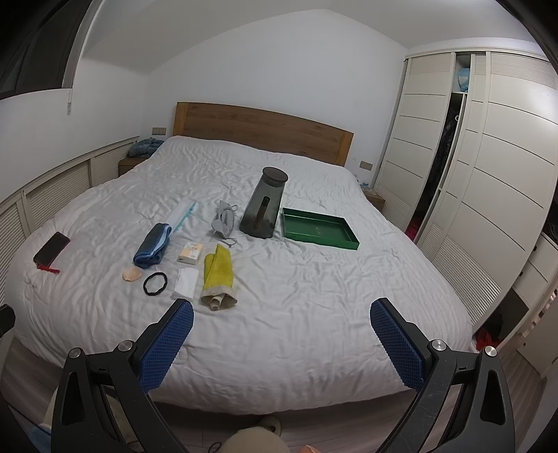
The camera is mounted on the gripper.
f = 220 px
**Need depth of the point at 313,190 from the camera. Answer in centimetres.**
116.8 centimetres.

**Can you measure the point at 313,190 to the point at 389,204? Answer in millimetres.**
1388 millimetres.

